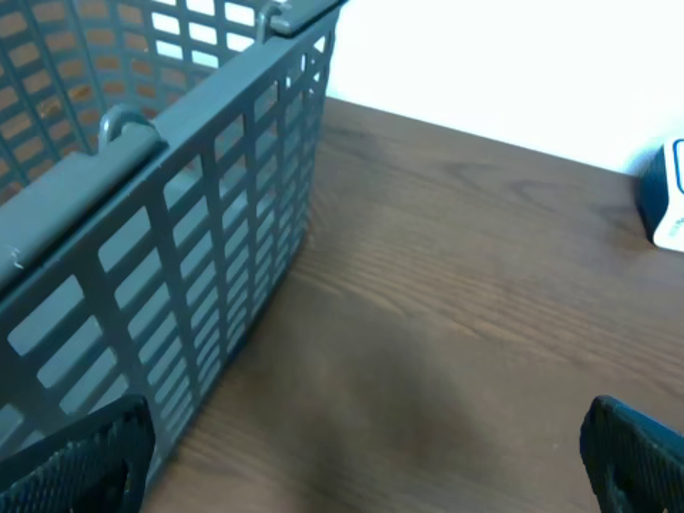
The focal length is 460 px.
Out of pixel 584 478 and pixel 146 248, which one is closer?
pixel 146 248

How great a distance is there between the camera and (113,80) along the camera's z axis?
0.44 meters

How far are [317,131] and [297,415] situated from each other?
0.22 m

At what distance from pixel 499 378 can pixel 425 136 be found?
0.36 meters

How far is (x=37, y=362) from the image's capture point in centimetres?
14.1

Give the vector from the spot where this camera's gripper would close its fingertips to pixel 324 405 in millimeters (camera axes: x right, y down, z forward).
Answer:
(-18, 86, 278)

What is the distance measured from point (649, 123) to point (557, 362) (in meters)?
0.36

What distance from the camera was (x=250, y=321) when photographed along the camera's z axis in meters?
0.38

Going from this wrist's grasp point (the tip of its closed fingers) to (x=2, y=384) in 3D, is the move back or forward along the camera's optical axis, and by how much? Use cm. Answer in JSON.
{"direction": "forward", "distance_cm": 3.4}

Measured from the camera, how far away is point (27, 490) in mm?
67

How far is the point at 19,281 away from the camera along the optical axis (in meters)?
0.11

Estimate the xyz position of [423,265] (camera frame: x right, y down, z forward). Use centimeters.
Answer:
(8.5, 1.0, 47.8)

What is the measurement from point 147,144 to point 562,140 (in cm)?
61.1

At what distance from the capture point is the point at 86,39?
1.368 ft

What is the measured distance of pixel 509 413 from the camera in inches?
14.85

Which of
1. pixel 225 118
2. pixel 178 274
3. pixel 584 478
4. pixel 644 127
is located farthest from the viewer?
pixel 644 127

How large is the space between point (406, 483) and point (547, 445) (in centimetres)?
12.1

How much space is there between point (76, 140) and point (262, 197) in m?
0.28

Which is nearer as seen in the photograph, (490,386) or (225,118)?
(225,118)

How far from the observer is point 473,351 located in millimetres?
415

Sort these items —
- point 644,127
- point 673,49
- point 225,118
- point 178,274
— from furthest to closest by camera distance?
point 644,127 > point 673,49 > point 178,274 > point 225,118

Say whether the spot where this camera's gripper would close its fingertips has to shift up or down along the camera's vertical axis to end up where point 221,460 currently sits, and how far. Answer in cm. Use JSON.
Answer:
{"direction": "down", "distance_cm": 11.6}

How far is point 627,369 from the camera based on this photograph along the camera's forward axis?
1.353 feet

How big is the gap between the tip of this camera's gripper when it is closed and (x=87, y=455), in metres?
0.05

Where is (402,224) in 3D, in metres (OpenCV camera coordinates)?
(0.068, -0.036, 0.516)

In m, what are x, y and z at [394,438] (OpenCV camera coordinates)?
(0.041, 0.142, 0.359)

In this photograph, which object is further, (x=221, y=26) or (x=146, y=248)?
(x=221, y=26)
